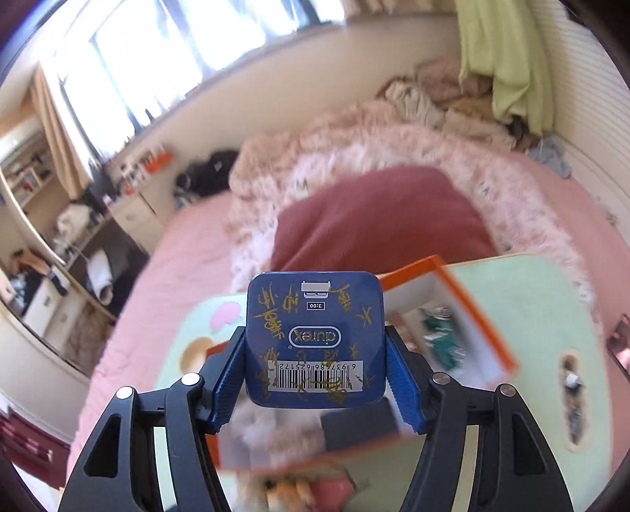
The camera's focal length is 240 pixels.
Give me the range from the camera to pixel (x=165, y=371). I'd estimate 30.1 cm.
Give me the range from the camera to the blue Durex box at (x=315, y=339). I'd estimate 10.0 cm.
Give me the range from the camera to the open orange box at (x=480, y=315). I'd estimate 14.5 cm.
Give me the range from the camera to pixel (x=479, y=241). I'd estimate 26.6 cm.
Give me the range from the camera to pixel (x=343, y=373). I'd estimate 9.5 cm.
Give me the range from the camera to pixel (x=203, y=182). I'd estimate 115.5 cm.
